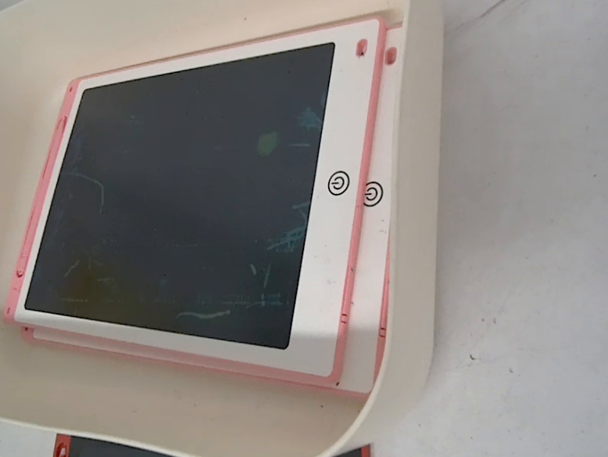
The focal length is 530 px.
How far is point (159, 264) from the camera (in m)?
0.326
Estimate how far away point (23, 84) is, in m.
0.429
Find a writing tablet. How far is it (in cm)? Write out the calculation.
Position in the image: (187, 256)
Edge pixels: (171, 360), (212, 50)
Span in pixels = √((212 − 171)² + (360 − 50)²) = 313 px
Actual span ≈ 19.0 cm
Distance = focal length × actual span ÷ span in pixels = 530 × 19.0 ÷ 313 = 32.2 cm
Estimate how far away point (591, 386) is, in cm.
21.1
